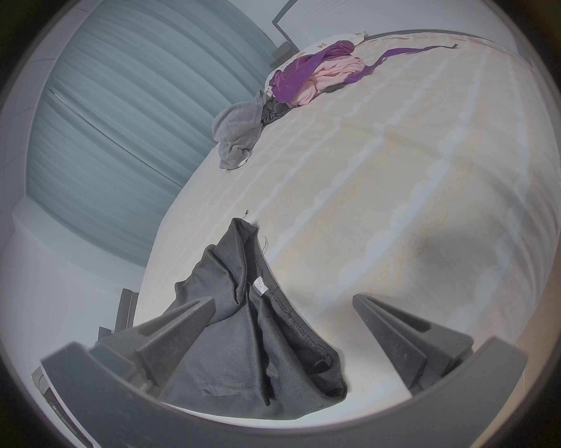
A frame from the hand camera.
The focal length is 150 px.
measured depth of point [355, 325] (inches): 3
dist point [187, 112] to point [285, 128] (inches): 55
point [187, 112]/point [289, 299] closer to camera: point [289, 299]
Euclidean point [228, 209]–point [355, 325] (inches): 11
